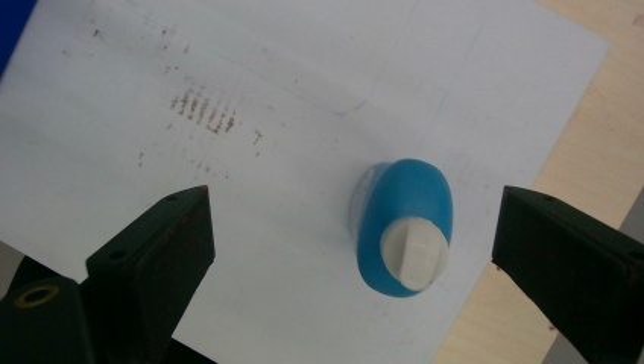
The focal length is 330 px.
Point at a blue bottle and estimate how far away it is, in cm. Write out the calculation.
Location: (401, 200)
Endpoints: (400, 161), (400, 296)
Size in pixels = 296 − 161 = 135 px
True size ≈ 8.1 cm
Distance = focal length × true size / size in pixels = 330 × 8.1 / 135 = 19.8 cm
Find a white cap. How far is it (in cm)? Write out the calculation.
Location: (415, 249)
Endpoints: (389, 225), (438, 274)
Size in pixels = √((438 − 389)² + (274 − 225)²) = 69 px
True size ≈ 3.3 cm
Distance = focal length × true size / size in pixels = 330 × 3.3 / 69 = 15.8 cm
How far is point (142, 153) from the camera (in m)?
0.362
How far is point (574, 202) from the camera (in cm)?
36.5
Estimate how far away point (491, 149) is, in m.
0.347
